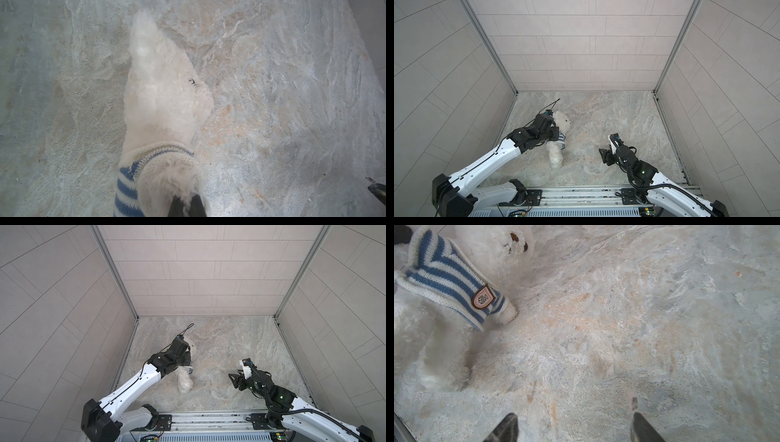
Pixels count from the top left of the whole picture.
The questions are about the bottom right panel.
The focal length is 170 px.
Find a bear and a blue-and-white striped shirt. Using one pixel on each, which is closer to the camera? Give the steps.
Bear: pixel (491, 233), depth ≈ 26.2 cm
Blue-and-white striped shirt: pixel (447, 272), depth ≈ 22.8 cm
Comparison: 22.8 < 26.2
Answer: blue-and-white striped shirt
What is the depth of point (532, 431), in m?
0.228
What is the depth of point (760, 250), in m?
0.249
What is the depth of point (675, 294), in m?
0.257
